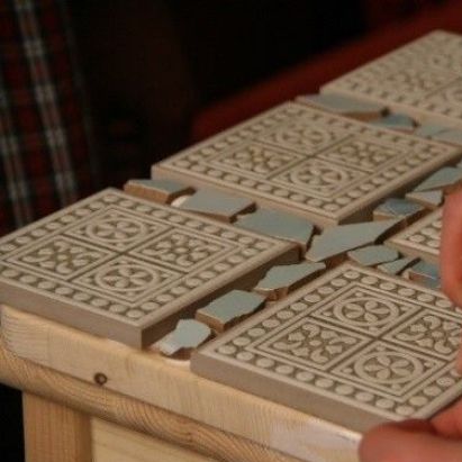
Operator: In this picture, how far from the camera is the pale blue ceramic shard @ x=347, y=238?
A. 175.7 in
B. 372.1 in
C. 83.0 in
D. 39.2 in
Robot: D
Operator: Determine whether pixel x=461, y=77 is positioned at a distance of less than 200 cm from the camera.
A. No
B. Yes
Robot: B
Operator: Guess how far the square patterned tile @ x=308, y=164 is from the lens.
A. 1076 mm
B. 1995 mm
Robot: A
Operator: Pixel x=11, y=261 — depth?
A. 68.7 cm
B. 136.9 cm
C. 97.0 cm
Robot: C
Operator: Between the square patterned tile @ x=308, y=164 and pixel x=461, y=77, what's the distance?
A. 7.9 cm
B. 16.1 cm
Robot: B
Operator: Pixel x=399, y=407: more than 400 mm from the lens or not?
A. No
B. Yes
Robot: B
